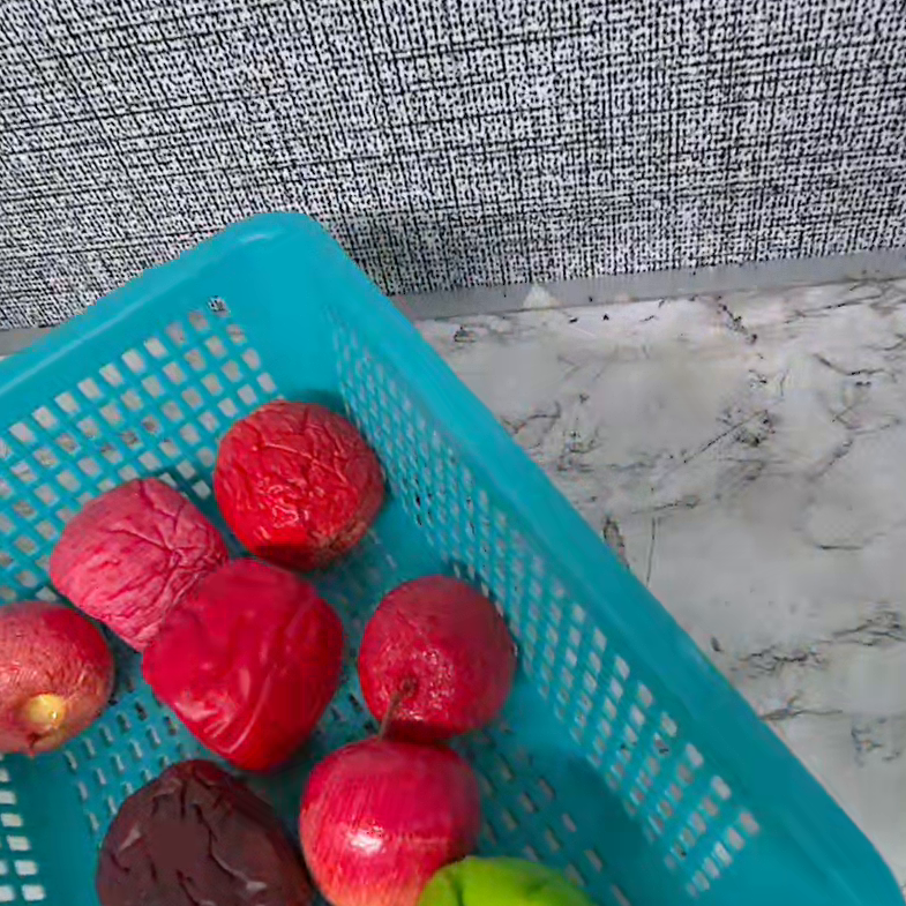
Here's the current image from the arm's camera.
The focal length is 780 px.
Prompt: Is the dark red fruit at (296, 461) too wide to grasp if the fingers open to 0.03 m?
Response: yep

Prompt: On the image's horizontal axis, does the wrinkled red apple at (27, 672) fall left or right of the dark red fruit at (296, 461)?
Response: left

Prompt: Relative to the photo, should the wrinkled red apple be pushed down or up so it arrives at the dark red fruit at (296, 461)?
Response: up

